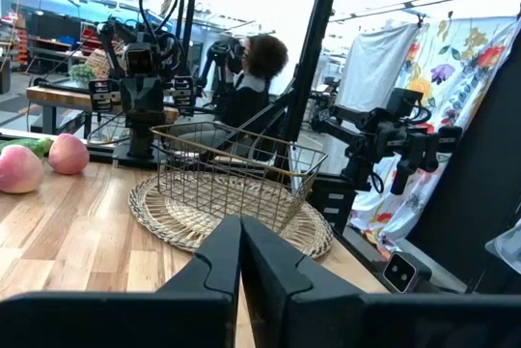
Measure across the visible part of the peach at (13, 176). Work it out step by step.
Actual size ≈ 7.5 cm
Edges: (3, 190), (32, 152)
Size in pixels = √((32 − 3)² + (190 − 152)²) = 48 px
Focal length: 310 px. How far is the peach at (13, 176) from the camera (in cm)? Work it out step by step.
Depth = focal length × actual size / size in pixels = 310 × 7.5 / 48 = 48.4 cm
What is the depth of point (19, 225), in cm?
43.0
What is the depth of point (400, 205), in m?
2.418
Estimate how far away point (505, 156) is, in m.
1.786
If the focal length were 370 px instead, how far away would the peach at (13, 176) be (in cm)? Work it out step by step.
Depth = focal length × actual size / size in pixels = 370 × 7.5 / 48 = 57.8 cm
